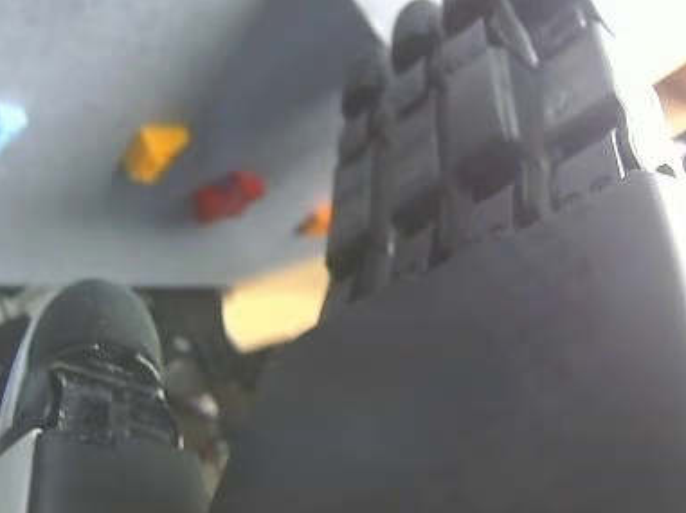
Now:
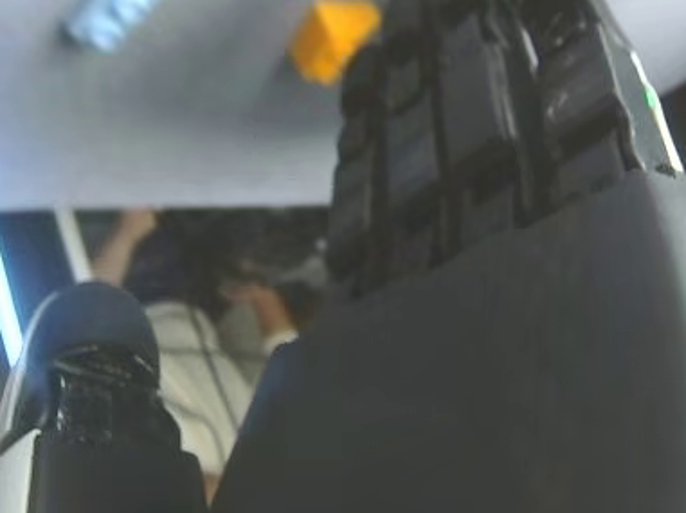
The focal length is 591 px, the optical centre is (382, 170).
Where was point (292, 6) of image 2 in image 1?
[124, 130]
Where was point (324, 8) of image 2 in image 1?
[147, 131]
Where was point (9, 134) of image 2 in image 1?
out of view
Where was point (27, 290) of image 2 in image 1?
out of view
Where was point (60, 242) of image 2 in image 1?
out of view
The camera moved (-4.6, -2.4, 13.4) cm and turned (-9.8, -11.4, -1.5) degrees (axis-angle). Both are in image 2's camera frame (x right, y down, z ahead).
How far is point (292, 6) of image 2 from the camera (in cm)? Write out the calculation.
Same point in image 1: (124, 130)
Lens distortion: small
With the camera's turn undone = (124, 130) rotated by (9.8, 11.4, 1.5) degrees = (252, 27)
Disparity in x = 252 - 292 = -40 px
Pixels from centre = 252 - 382 = -130 px
Depth = (focal length * move right - pixels from centre * move ahead) / disparity = (591 * (-4.6) - (-130) * 13.4) / (-40) = (-2718.6 - (-1742)) / (-40) = -976.6 / (-40) = 24.4 cm
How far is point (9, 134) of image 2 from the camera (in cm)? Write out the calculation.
Same point in image 1: out of view, so can't triangulate
Estimated depth ≈ 25.1 cm
